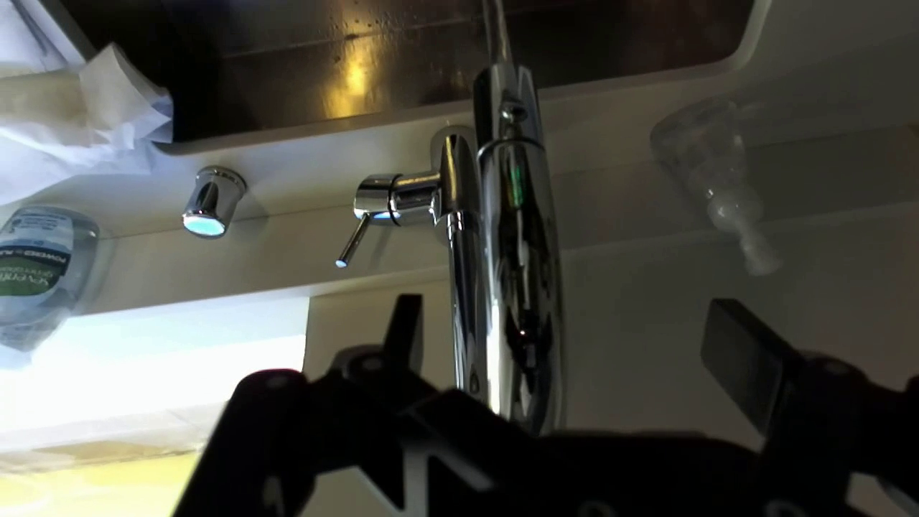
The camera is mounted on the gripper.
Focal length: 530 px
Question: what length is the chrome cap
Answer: about 73 millimetres

